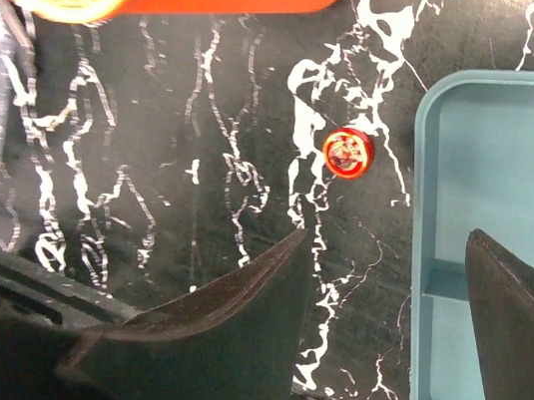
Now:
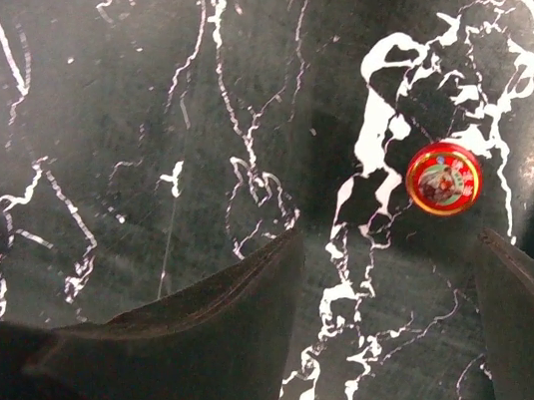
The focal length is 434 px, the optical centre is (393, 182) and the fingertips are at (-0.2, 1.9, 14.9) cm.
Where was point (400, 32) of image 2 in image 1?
[306, 59]
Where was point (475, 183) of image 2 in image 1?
[363, 151]
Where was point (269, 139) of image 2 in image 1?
[244, 138]
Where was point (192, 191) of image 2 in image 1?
[204, 179]
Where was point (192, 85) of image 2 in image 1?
[198, 108]
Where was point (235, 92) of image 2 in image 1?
[221, 109]
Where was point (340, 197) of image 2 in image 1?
[290, 174]
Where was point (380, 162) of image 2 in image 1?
[312, 147]
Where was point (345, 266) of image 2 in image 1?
[303, 227]
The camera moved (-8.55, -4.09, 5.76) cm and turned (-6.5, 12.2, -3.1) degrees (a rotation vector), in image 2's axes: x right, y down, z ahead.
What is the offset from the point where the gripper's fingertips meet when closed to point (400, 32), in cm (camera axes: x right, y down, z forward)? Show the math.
In image 1: (306, 59)
Lens distortion: small
Corrected for the turn = (306, 59) rotated by (6.5, -12.2, 3.1) degrees = (207, -15)
Parallax in x = 207 - 400 = -193 px
Pixels from centre = 207 - 393 = -186 px
Depth = (focal length · move right - pixels from centre · move ahead) / parallax = (434 · (-8.55) - (-186) · 5.76) / (-193) = (-3710.7 - (-1071.36)) / (-193) = -2639.34 / (-193) = 13.7 cm
Right of the camera = (x - centre x) · depth / focal length = (400 - 393) · 13.7 / 434 = 0.2 cm
Down from the camera = (y - centre y) · depth / focal length = (32 - 182) · 13.7 / 434 = -4.7 cm
From the fingertips = (right, down, depth) - fingertips = (0.2, -4.7, 13.7) - (-0.2, 1.9, 14.9) = (0.4, -6.6, -1.2) cm
Between the fingers? no
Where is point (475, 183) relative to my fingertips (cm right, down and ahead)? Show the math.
In image 1: (363, 151)
Lens distortion: small
Corrected for the turn = (363, 151) rotated by (6.5, -12.2, 3.1) degrees = (269, 94)
Parallax in x = 269 - 475 = -206 px
Pixels from centre = 269 - 393 = -124 px
Depth = (focal length · move right - pixels from centre · move ahead) / parallax = (434 · (-8.55) - (-124) · 5.76) / (-206) = (-3710.7 - (-714.24)) / (-206) = -2996.46 / (-206) = 14.5 cm
Right of the camera = (x - centre x) · depth / focal length = (475 - 393) · 14.5 / 434 = 2.7 cm
Down from the camera = (y - centre y) · depth / focal length = (183 - 182) · 14.5 / 434 = 0.0 cm
From the fingertips = (right, down, depth) - fingertips = (2.7, 0.0, 14.5) - (-0.2, 1.9, 14.9) = (2.9, -1.9, -0.4) cm
Between the fingers? maybe
